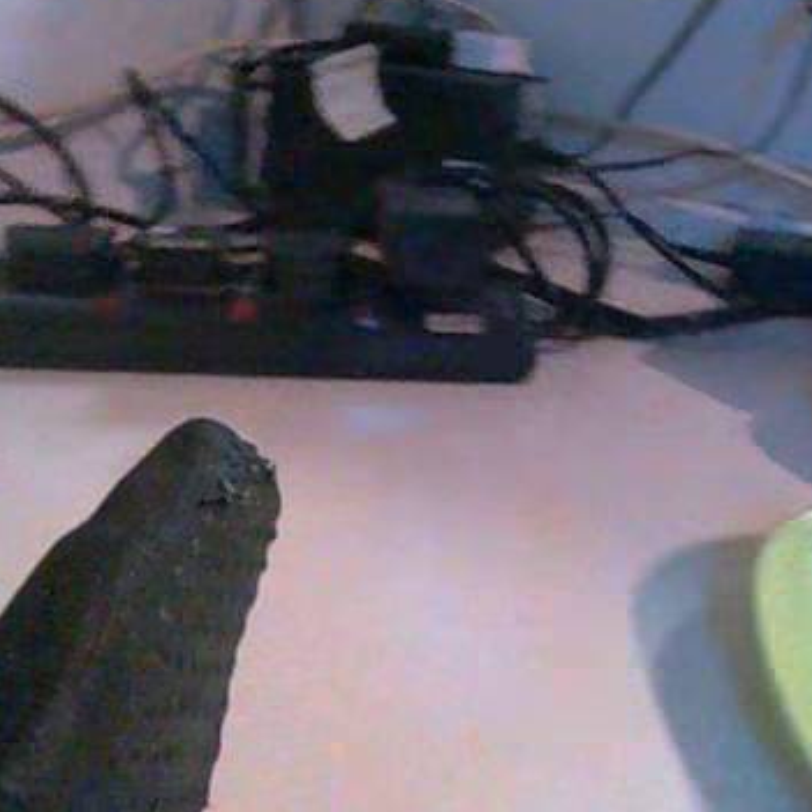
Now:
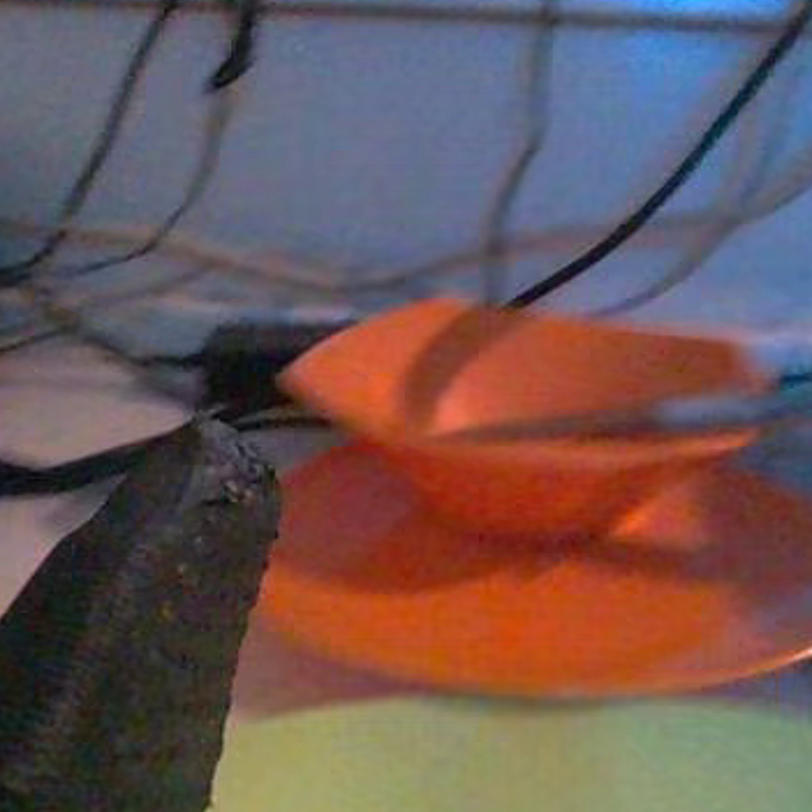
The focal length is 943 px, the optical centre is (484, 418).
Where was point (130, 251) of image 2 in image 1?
[674, 153]
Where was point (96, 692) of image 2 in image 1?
on the gripper
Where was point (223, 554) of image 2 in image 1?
on the gripper
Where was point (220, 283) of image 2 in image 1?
[748, 192]
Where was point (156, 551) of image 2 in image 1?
on the gripper
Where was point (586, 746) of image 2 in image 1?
out of view
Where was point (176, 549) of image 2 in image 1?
on the gripper
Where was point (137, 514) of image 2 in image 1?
on the gripper
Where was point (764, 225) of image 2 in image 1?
out of view
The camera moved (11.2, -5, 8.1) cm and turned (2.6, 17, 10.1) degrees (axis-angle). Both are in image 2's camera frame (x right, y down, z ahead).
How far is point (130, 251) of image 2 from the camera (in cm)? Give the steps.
Same point in image 1: (674, 153)
Lens distortion: small
Corrected for the turn = (674, 153) rotated by (-2.6, -17, -10.1) degrees = (348, 197)
Parallax in x = 348 - 130 = 218 px
Pixels from centre = 348 - 484 = -136 px
Depth = (focal length * move right - pixels from centre * move ahead) / parallax = (943 * 11.2 - (-136) * 8.1) / 218 = (10561.6 - (-1101.6)) / 218 = 11663.2 / 218 = 53.5 cm
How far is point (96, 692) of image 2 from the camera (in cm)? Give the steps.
Same point in image 1: it moves with the camera, so can't triangulate
Depth ≈ 6.3 cm
